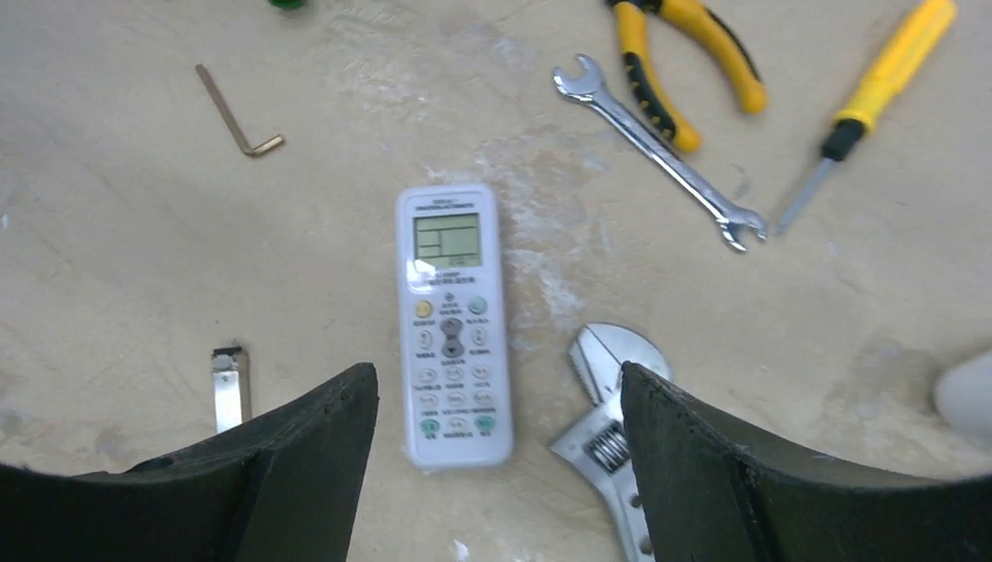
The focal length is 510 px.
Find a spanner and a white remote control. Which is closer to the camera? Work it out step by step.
Spanner: pixel (584, 88), depth ≈ 26.1 cm
White remote control: pixel (449, 268), depth ≈ 23.7 cm
Comparison: 23.7 < 26.1
Answer: white remote control
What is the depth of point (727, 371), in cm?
24.9
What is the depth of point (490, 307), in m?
0.235
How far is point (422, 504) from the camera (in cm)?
24.8
